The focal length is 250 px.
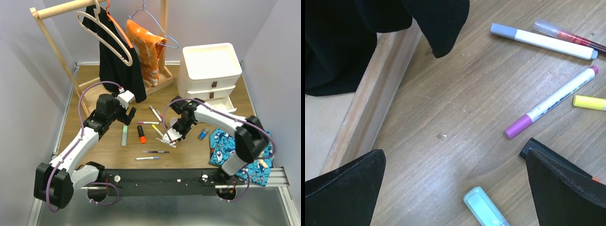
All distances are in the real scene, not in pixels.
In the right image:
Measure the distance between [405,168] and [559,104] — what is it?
0.616 ft

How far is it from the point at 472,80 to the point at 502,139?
7.7 cm

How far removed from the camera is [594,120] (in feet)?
0.88

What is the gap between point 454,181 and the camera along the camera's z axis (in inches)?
11.05

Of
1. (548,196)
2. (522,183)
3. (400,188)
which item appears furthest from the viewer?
(400,188)

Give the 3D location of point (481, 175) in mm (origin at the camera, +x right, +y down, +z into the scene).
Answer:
(29, 69, 277)

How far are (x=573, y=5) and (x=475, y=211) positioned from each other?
0.26 meters

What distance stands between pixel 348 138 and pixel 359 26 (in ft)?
0.36

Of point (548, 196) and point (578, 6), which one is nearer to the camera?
point (548, 196)

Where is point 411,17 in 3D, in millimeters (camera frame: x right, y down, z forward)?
(-40, -85, 232)

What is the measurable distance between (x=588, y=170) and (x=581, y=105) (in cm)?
6.9

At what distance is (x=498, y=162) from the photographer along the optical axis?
10.88 inches

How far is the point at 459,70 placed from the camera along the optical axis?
1.000 ft

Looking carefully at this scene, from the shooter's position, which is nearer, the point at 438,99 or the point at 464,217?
the point at 464,217

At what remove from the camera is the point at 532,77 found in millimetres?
289

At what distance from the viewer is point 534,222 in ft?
0.85

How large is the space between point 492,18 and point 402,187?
22.8 centimetres

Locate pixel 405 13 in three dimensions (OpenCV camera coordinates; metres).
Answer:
(-0.043, -0.086, 0.224)

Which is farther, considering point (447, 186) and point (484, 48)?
point (484, 48)

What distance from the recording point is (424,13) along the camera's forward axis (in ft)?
0.55

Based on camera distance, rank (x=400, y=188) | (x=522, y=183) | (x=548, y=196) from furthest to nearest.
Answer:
(x=400, y=188) → (x=522, y=183) → (x=548, y=196)

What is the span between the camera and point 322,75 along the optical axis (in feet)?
0.92

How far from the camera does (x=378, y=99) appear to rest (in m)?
0.28
